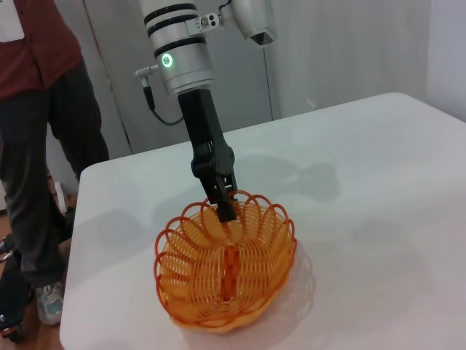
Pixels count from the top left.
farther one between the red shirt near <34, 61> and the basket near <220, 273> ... red shirt
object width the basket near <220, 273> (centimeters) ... 14.9
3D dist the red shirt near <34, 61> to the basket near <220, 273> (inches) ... 40.7
